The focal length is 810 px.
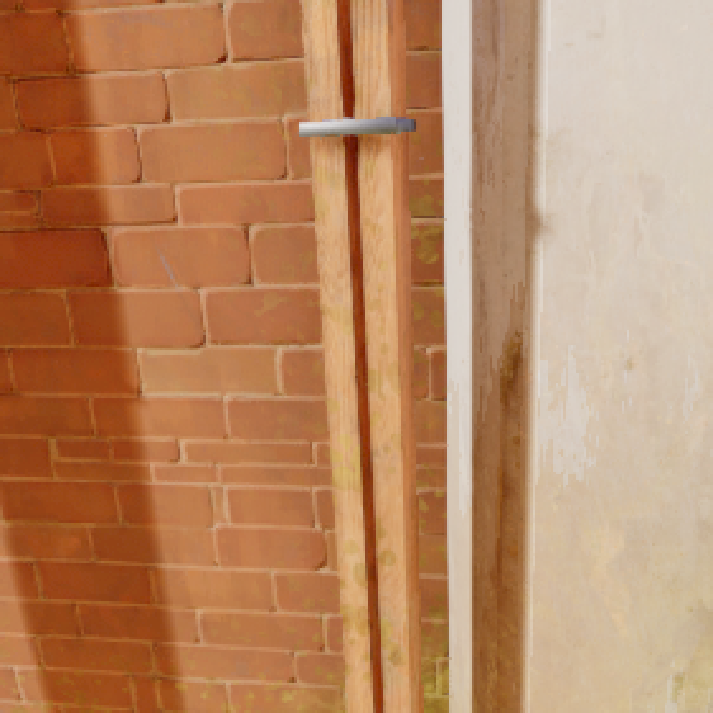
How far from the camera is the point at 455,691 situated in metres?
1.93

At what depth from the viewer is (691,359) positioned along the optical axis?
1299mm

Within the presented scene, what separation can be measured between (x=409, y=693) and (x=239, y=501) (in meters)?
0.71

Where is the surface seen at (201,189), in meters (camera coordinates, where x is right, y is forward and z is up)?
(-0.33, 1.78, 0.34)

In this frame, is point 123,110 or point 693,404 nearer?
point 693,404

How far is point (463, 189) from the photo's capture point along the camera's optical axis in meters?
1.55

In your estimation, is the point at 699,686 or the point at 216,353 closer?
the point at 699,686

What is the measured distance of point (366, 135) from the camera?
46.8 inches

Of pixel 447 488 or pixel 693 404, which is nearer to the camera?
pixel 693 404

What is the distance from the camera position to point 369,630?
4.58 ft

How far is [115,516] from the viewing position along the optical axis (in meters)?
2.03

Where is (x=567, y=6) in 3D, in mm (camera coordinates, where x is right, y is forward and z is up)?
(304, 1212, 493)

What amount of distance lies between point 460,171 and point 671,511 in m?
0.73

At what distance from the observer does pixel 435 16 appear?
161 cm

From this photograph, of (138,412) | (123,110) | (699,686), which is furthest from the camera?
(138,412)

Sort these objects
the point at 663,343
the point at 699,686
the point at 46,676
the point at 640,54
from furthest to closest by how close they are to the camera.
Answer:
the point at 46,676
the point at 699,686
the point at 663,343
the point at 640,54

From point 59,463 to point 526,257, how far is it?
1298 mm

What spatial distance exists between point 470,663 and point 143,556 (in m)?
0.87

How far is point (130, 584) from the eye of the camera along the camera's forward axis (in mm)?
2082

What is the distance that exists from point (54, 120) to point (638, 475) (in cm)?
139

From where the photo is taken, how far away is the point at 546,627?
147 centimetres

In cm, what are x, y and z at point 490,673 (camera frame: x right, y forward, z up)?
(28, 161, -66)

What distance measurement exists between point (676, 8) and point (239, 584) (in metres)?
1.55
